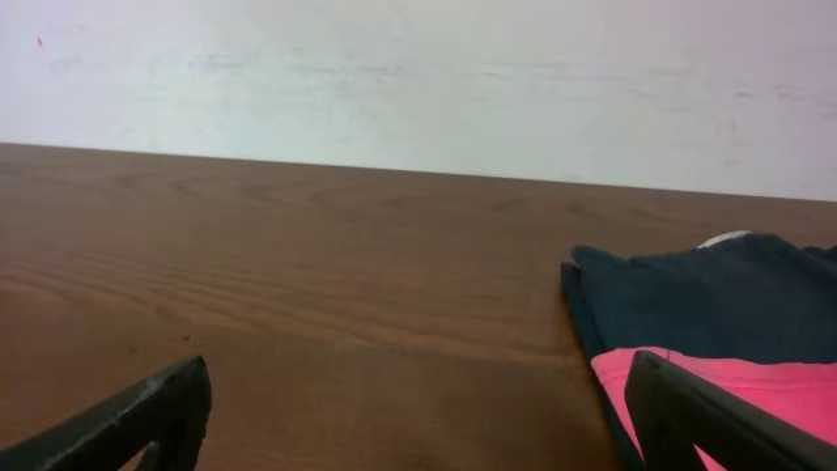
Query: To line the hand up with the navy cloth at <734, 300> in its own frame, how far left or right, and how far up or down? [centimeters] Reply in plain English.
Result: To center the navy cloth at <734, 300> on the tool axis, the gripper moves 24.0 cm to the right and 10.6 cm down.
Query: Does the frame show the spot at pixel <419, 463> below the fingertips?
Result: Yes.
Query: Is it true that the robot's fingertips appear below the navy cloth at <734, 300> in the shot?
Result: Yes.
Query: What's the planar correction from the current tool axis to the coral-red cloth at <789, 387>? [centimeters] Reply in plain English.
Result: Go 23.2 cm to the right and 12.4 cm down.
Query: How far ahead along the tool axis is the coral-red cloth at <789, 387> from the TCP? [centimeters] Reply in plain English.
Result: The coral-red cloth at <789, 387>: 12.8 cm.
